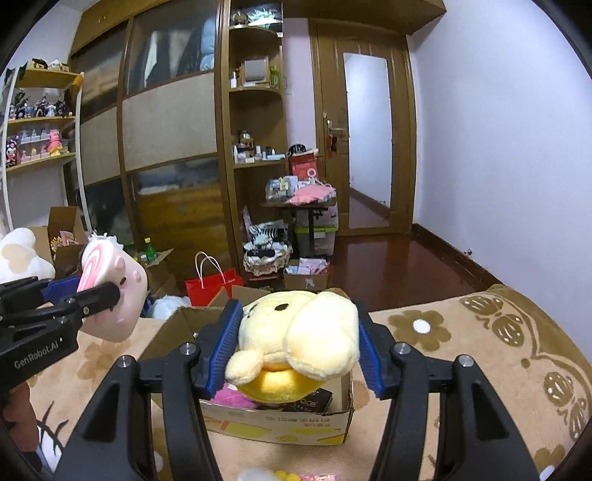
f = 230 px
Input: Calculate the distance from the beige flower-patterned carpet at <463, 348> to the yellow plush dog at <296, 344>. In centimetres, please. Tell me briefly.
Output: Roughly 37.8 cm.
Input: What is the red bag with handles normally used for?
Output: carrying items
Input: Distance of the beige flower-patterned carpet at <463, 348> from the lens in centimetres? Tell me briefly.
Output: Around 27.9 cm.
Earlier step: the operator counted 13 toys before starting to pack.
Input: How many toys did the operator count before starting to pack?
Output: 13 toys
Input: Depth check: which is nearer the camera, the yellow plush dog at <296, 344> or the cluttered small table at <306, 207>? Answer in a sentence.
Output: It's the yellow plush dog.
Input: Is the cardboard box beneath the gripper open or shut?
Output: The cardboard box is open.
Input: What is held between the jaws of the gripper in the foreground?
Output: a yellow plush toy
